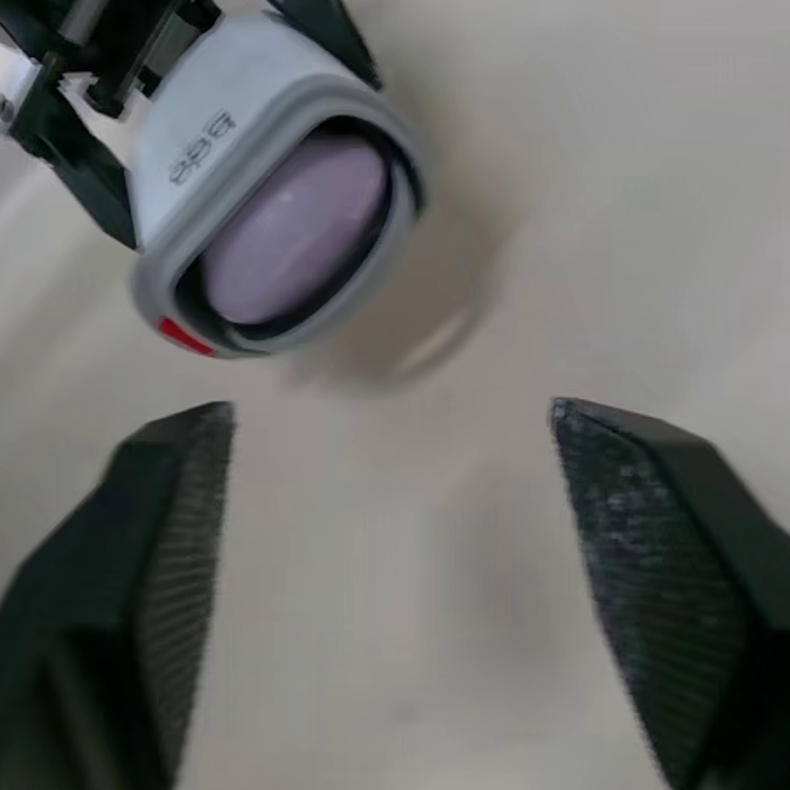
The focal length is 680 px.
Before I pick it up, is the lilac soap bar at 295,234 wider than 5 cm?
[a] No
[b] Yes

a

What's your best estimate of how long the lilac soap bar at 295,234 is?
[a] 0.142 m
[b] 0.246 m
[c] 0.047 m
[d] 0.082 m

c

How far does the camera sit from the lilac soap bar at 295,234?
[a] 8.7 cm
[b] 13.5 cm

b

